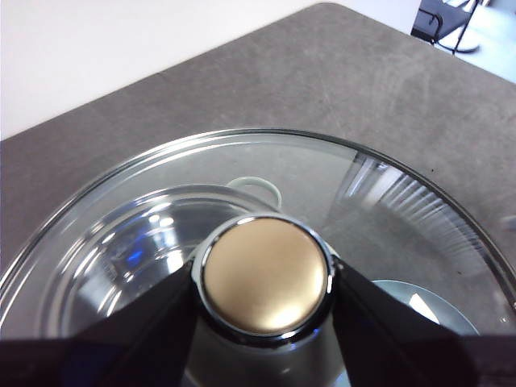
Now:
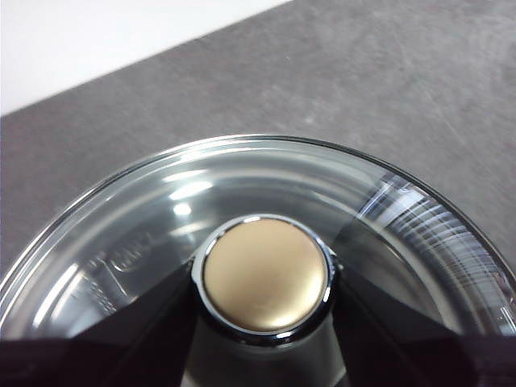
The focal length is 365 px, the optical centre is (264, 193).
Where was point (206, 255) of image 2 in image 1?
moved
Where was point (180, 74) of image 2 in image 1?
[146, 105]
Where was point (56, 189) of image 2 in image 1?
[51, 202]
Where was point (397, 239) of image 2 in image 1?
hidden
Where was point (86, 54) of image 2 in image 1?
[67, 90]
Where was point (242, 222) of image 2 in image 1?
moved
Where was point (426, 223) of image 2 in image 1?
hidden
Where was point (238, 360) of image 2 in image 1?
moved
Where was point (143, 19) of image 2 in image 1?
[113, 60]
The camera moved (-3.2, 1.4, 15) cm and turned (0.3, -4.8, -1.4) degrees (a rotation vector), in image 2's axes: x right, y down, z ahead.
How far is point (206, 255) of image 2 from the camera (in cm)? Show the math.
Match in image 1: it moved, so can't triangulate
Depth by eye ≈ 10.6 cm
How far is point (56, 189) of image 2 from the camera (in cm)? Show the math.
Match in image 1: (51, 202)
Lens distortion: small
With the camera's turn undone = (51, 202) rotated by (-0.3, 4.8, 1.4) degrees = (90, 199)
Disparity in x = 90 − 56 = 34 px
Pixels from centre = 90 − 264 = -174 px
Depth = (focal length × move right − pixels from centre × move ahead) ÷ disparity = (365 × (-3.2) − (-174) × 15) ÷ 34 = (-1168 − (-2610)) ÷ 34 = 1442 ÷ 34 = 42.4 cm
